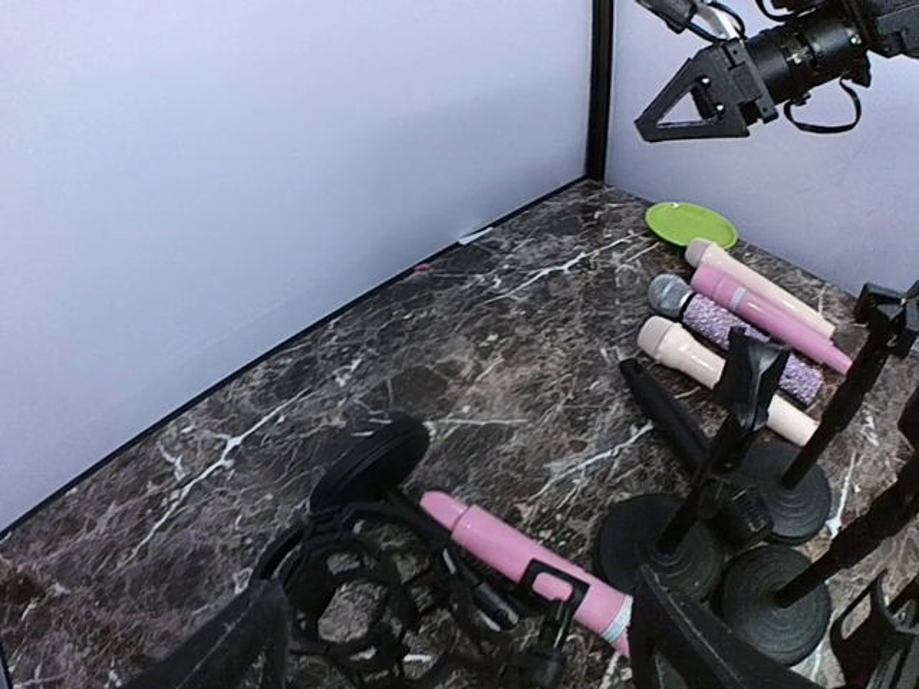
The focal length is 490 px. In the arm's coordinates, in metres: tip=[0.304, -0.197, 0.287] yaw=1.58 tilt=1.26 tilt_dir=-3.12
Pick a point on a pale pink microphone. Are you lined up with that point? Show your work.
Pale pink microphone: at (605, 610)
Going straight down, the gripper lands: below the image
Gap right in the image ≈ 0.086 m
Gap up in the image ≈ 0.064 m
Image right, in the arm's axes = (cos(yaw), sin(yaw)) = (cos(1.58), sin(1.58)) = (-0.009, 1.000)
Image up, in the arm's axes = (-sin(yaw), cos(yaw)) = (-1.000, -0.009)
Move = gap right × image right + gap up × image up = 0.086 × (-0.009, 1.000) + 0.064 × (-1.000, -0.009) = (-0.065, 0.085) m
Goal = tip + move = (0.304, -0.197) + (-0.065, 0.085) = (0.239, -0.112) m
Length of the move = √((-0.065)² + 0.085²) = 0.107 m
Lined up (within 0.02 m)? 0.107 ≥ 0.02, so no
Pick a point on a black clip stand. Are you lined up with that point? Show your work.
Black clip stand: at (793, 484)
Going straight down, the gripper lands: below the image
Gap right in the image ≈ 0.284 m
Gap up in the image ≈ 0.147 m
Image right, in the arm's axes = (cos(yaw), sin(yaw)) = (cos(1.58), sin(1.58)) = (-0.009, 1.000)
Image up, in the arm's axes = (-sin(yaw), cos(yaw)) = (-1.000, -0.009)
Move = gap right × image right + gap up × image up = 0.284 × (-0.009, 1.000) + 0.147 × (-1.000, -0.009) = (-0.150, 0.283) m
Goal = tip + move = (0.304, -0.197) + (-0.150, 0.283) = (0.154, 0.086) m
Length of the move = √((-0.150)² + 0.283²) = 0.320 m
Lined up (within 0.02 m)? 0.320 ≥ 0.02, so no
